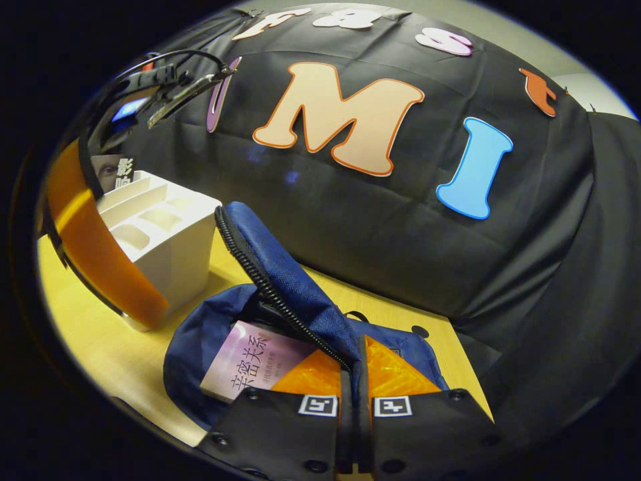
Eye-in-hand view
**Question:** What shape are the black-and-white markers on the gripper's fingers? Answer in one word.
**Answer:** Square

**Question:** please estimate depth for the black cloth wall located at [532, 268]
Answer in a sentence.
**Answer:** The black cloth wall located at [532, 268] lies at roughly 39.6 cm from the camera.

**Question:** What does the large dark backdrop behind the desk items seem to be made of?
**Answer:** Black cloth

**Question:** i need the depth for the spot at pixel [467, 232]
Answer in a sentence.
**Answer:** The range from the camera to the spot at pixel [467, 232] is 43.9 cm.

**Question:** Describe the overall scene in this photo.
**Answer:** A fisheye view shows a yellowish tabletop with an open blue zippered bag, a book with a pinkish-purple cover partly in it, and a white compartmented holder to the left. Behind them hangs a black backdrop decorated with colorful cut-out letters. A gripper with orange and black fingers reaches in from the bottom of the view.

